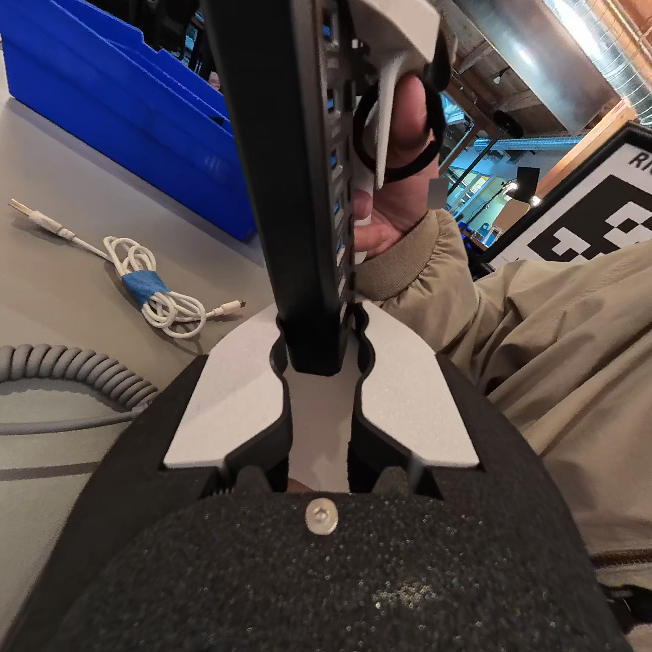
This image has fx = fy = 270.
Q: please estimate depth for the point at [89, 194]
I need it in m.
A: 0.250 m
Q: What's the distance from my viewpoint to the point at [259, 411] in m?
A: 0.073 m
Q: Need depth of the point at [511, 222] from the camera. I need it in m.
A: 2.069 m
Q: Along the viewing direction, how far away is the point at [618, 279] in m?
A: 0.260 m
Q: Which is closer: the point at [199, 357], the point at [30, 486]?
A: the point at [199, 357]
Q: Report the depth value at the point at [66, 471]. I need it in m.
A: 0.120 m
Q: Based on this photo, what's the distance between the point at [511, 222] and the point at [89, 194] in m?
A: 2.522 m
